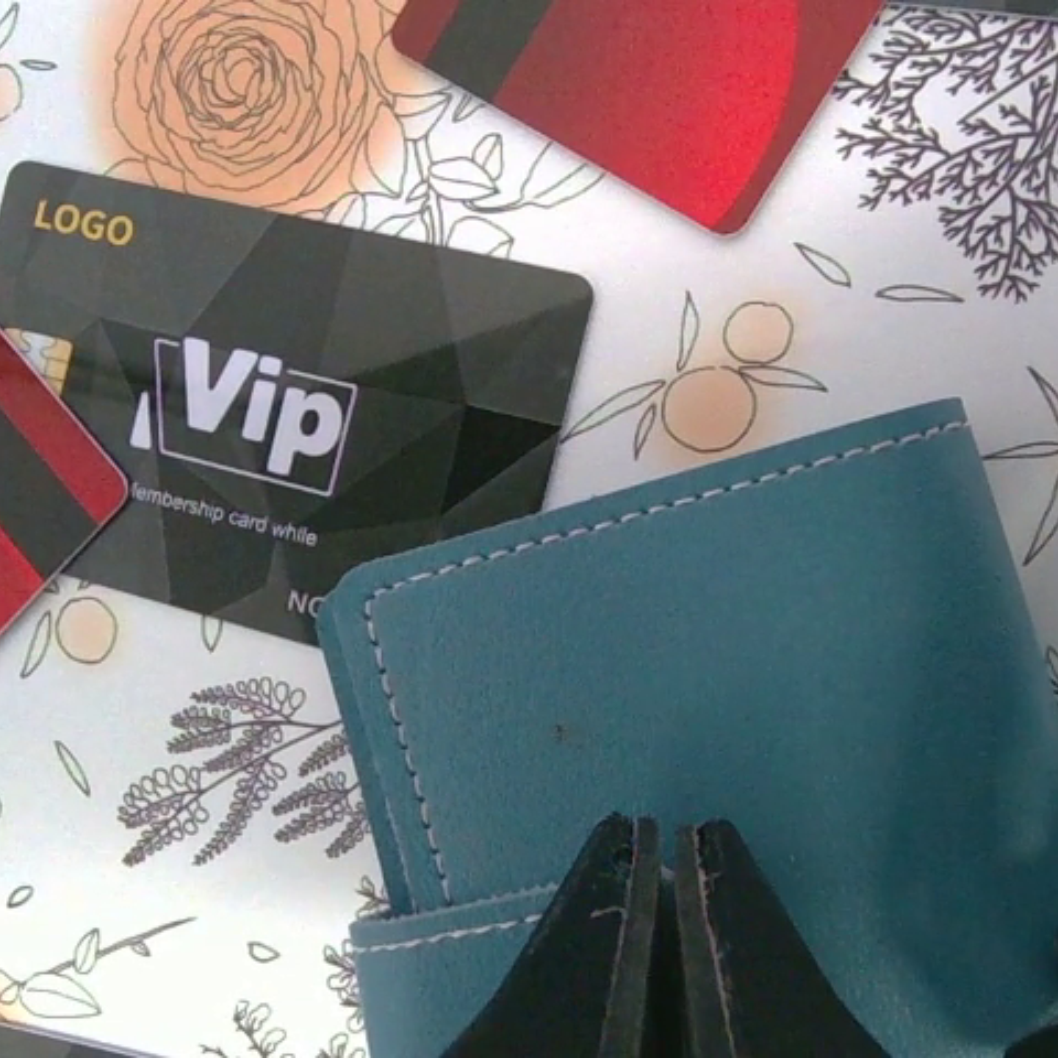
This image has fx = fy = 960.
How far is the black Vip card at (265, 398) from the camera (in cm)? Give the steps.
Actual span: about 5.3 cm
Opposite edges: (219, 615), (304, 218)
Span in the image = sqrt((304 - 219)^2 + (615 - 218)^2) = 406 px
Distance = focal length * actual span / span in the image = 960 * 5.3 / 406 = 12.5 cm
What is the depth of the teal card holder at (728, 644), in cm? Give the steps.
Actual span: about 7.6 cm
Opposite edges: (385, 888), (1054, 702)
Span in the image = sqrt((1054 - 385)^2 + (888 - 702)^2) = 694 px
Distance = focal length * actual span / span in the image = 960 * 7.6 / 694 = 10.5 cm
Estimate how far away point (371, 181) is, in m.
0.124
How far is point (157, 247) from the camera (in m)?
0.128
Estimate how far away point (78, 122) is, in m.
0.130
